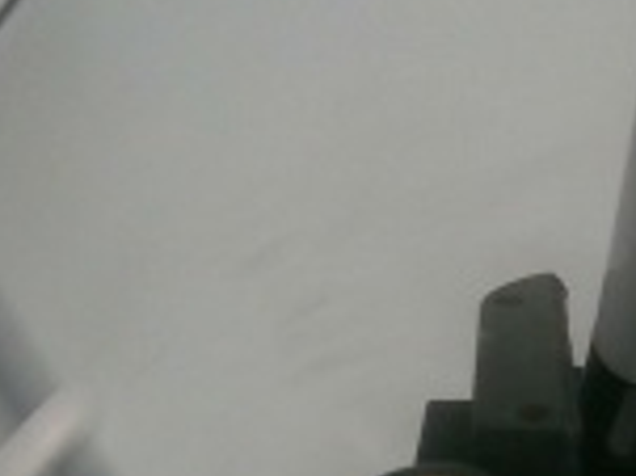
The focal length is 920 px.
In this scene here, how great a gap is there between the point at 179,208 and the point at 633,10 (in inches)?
3.85

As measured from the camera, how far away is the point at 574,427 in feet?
0.244

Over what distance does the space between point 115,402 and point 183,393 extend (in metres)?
0.017

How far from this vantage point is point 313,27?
0.188 metres

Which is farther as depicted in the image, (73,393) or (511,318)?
(73,393)

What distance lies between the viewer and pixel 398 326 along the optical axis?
14.8cm

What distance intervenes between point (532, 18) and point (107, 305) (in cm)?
10.1

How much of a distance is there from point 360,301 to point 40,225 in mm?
94

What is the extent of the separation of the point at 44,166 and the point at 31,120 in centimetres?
1.7

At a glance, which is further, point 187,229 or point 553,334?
point 187,229

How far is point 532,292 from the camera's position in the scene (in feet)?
0.334

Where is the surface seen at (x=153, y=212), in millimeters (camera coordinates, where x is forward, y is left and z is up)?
(198, 31, 5)

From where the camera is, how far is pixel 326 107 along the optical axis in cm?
17.8

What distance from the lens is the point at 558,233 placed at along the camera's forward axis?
0.135m

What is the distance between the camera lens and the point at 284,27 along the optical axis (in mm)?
194

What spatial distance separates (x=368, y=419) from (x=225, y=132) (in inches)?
2.89

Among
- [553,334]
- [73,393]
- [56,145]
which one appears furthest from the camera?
[56,145]

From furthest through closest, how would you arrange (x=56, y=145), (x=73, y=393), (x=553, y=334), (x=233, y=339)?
(x=56, y=145)
(x=73, y=393)
(x=233, y=339)
(x=553, y=334)

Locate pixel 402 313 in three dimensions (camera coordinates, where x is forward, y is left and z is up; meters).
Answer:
(0.149, -0.014, -0.012)

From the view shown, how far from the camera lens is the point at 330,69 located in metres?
0.181

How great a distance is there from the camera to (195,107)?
0.202m

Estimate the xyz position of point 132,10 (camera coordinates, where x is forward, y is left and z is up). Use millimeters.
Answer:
(231, 40, 52)

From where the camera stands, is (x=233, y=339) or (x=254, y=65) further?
(x=254, y=65)
